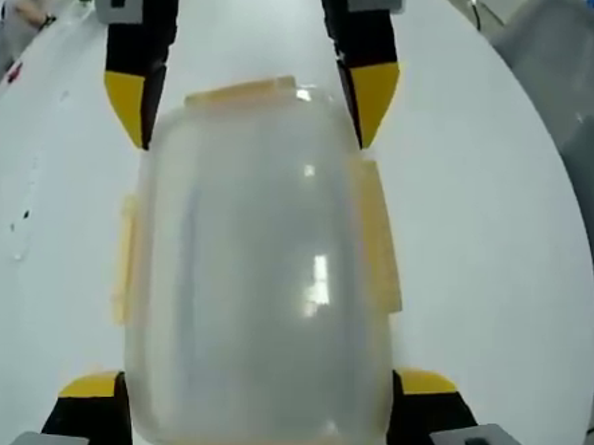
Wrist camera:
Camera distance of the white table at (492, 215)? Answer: 184 mm
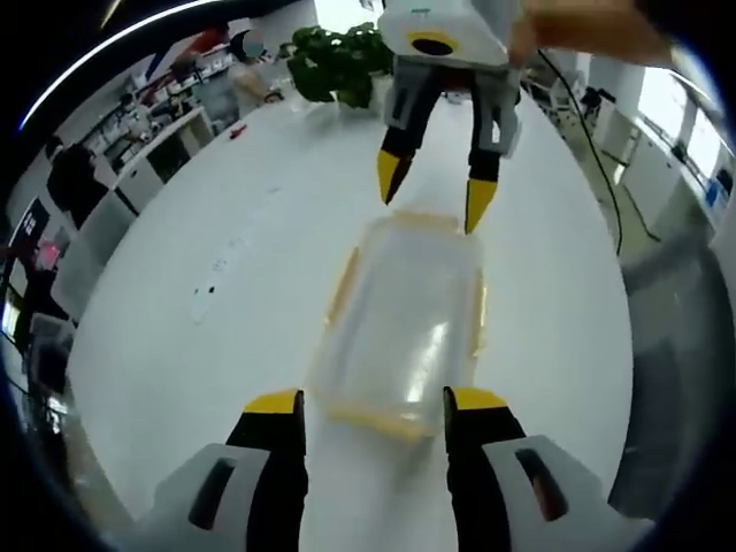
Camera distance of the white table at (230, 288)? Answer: 299 mm
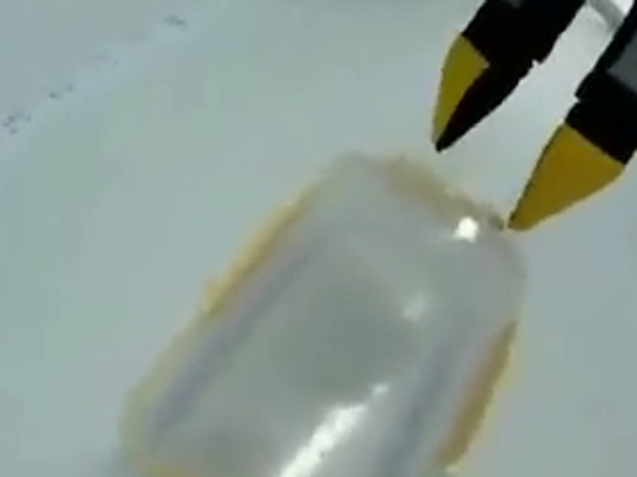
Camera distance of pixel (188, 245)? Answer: 274 mm
